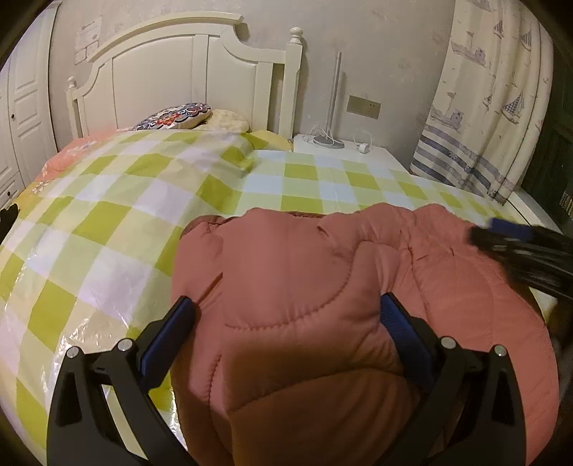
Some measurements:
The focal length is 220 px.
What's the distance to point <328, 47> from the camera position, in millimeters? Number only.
748
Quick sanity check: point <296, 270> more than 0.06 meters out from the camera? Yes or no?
yes
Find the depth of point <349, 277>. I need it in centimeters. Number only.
11.1
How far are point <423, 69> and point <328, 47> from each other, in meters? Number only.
0.518
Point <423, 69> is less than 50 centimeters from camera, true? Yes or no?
no
